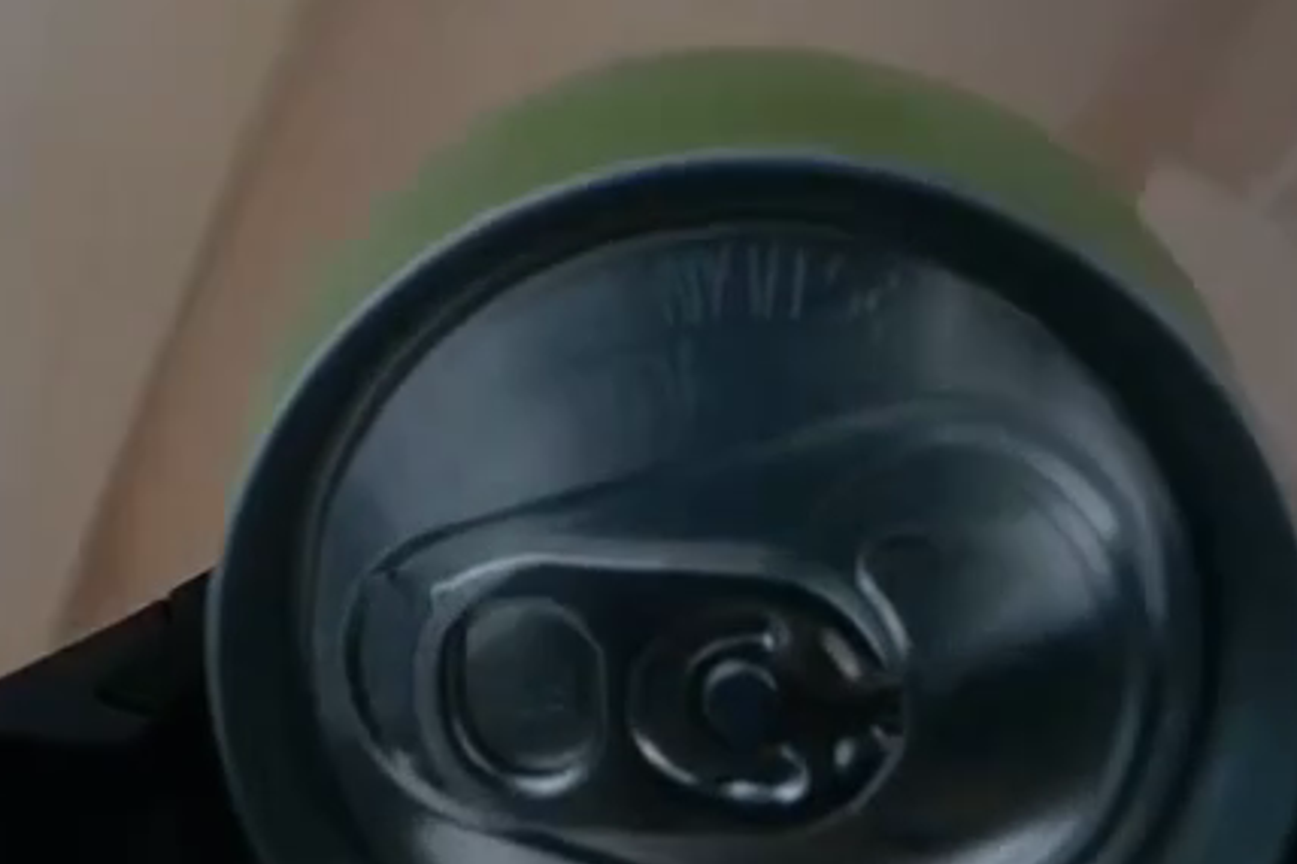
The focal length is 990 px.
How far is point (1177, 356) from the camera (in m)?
0.06
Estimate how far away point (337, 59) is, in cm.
16.5
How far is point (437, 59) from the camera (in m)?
0.16
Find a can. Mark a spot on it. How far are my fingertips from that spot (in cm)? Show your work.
Where the fingertips would meet: pixel (709, 529), depth ≈ 11.0 cm
Can: pixel (765, 577), depth ≈ 6.0 cm
Ahead = object depth − fingertip depth = 6.0 − 11.0 = -5.0 cm
Right of the fingertips ≈ -0.1 cm
Down from the fingertips ≈ -0.6 cm
Total distance = √(ahead² + right² + down²) = √((-5.0)² + (-0.1)² + (-0.6)²) = 5.0 cm
